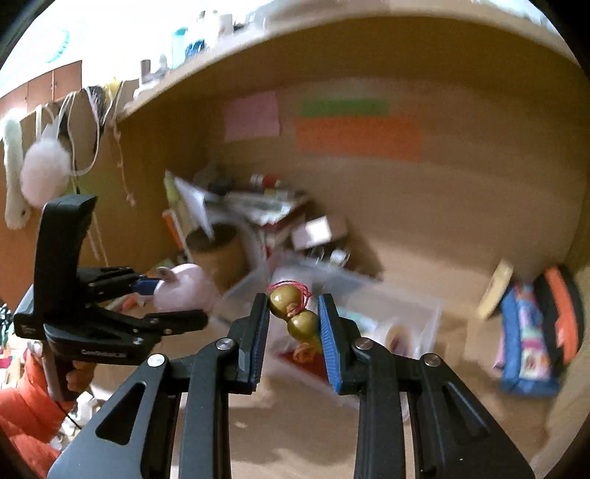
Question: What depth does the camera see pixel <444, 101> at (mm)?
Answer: 207

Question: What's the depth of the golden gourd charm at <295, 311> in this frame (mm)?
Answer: 118

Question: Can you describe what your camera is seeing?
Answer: My black gripper is holding a small golden gourd-shaped charm with red string in front of a wooden nook with a clear bin and assorted items, while another gripper on the left holds a pale pink, rounded object.

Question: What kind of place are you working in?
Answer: I'm at a cluttered wooden desk or shelf nook with a curved shelf above it.

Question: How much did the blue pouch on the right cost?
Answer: I can't tell its price from the photo.

